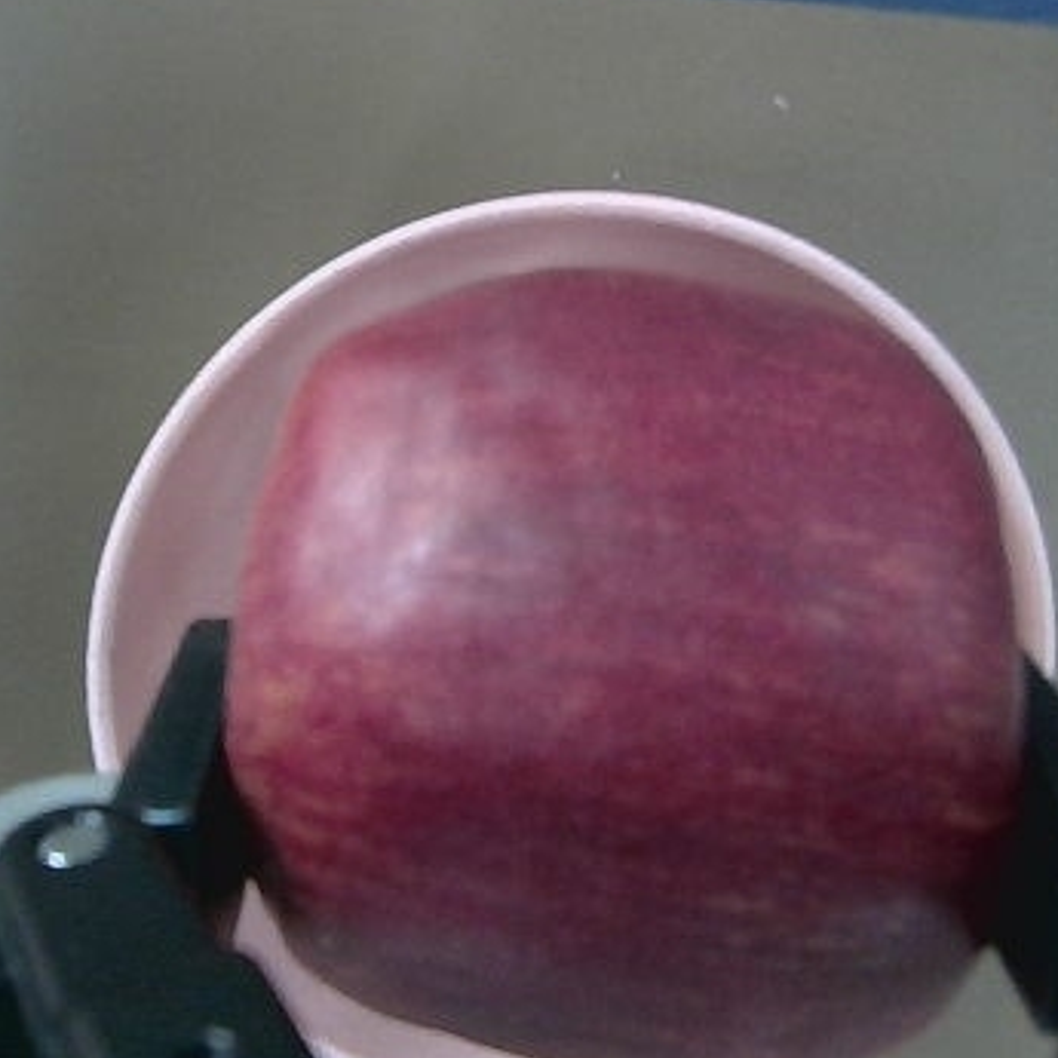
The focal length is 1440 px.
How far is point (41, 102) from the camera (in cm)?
21.6
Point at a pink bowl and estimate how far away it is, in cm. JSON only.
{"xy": [176, 541], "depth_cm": 17.6}
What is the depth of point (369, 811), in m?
0.12
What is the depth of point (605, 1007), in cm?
12.3
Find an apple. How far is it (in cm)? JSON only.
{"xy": [627, 694], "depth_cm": 11.6}
